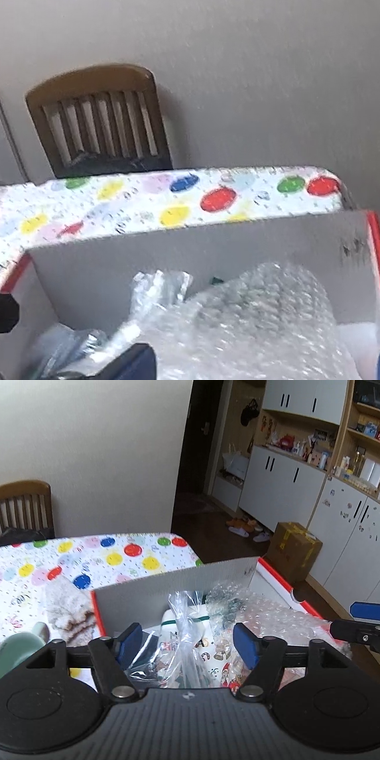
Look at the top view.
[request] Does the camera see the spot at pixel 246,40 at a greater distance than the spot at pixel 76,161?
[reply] no
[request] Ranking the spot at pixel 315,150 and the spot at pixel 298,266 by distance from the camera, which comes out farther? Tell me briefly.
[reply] The farther one is the spot at pixel 315,150.
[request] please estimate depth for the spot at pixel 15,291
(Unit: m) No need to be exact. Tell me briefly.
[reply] Somewhere near 0.4 m.
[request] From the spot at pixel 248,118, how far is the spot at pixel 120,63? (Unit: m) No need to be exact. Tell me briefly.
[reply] Best guess: 0.4 m.
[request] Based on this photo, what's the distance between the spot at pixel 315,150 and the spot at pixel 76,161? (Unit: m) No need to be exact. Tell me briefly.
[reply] Looks like 0.7 m.
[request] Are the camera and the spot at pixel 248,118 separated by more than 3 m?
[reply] no
